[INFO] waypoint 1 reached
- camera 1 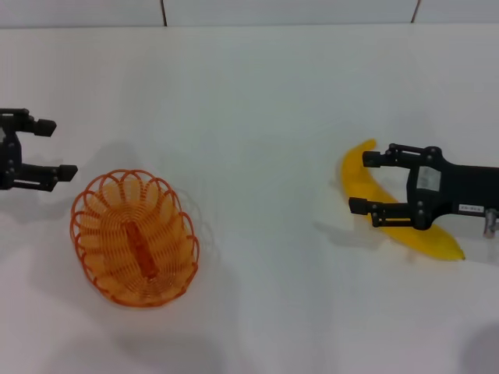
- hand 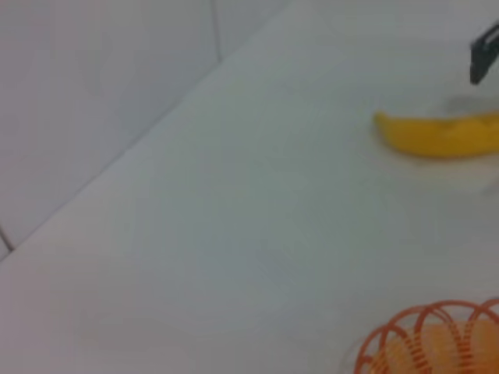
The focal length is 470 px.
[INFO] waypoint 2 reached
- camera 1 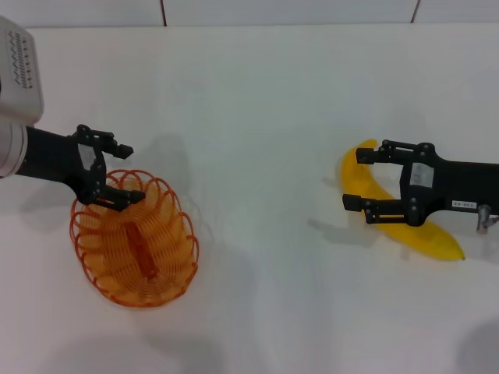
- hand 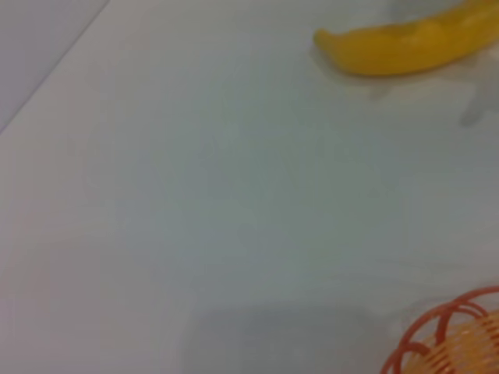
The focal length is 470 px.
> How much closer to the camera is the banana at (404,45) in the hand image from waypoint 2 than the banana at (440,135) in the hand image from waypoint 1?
9.7 cm.
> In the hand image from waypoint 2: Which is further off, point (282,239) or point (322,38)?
Point (322,38).
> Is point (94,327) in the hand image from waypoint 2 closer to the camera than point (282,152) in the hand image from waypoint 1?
Yes.
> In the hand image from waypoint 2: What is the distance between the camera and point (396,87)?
36.5 cm.
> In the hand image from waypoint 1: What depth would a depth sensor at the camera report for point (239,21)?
68.9 cm.
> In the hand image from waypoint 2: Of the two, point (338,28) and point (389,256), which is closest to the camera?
Point (389,256).
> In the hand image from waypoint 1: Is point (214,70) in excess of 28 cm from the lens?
Yes.
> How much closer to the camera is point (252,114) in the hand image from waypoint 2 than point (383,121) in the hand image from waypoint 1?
11.5 cm.
